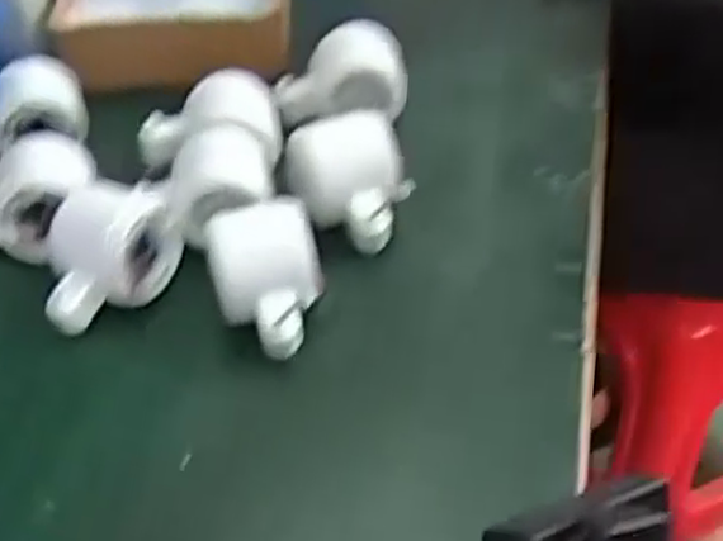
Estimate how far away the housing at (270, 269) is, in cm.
48.2
